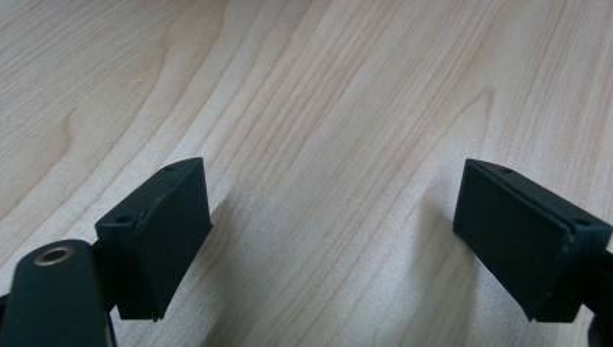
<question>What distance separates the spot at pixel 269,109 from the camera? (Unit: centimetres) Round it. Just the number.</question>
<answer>12</answer>
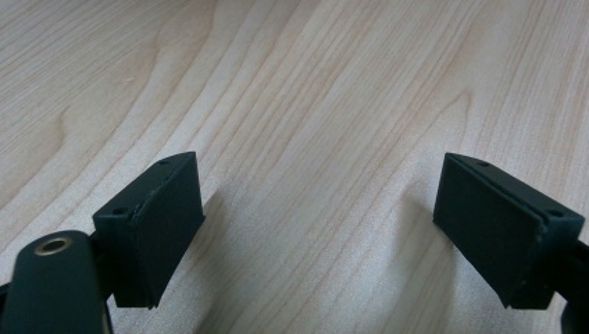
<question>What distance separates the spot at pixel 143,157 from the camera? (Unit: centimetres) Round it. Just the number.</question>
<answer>11</answer>
